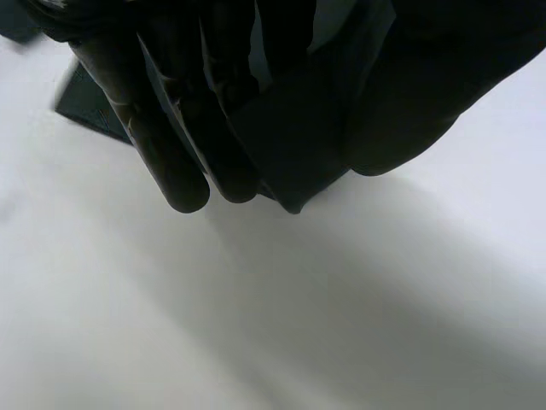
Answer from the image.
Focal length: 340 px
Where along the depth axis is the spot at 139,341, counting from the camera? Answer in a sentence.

The distance between the lens and the spot at 139,341 is 13.3 inches.

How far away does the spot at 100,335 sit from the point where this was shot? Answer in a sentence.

From the viewpoint of this photo, the spot at 100,335 is 13.5 inches away.

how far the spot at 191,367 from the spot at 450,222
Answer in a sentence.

Between the spot at 191,367 and the spot at 450,222, the distance is 11.2 inches.

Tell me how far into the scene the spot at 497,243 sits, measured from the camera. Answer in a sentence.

The spot at 497,243 sits 12.1 inches from the camera.

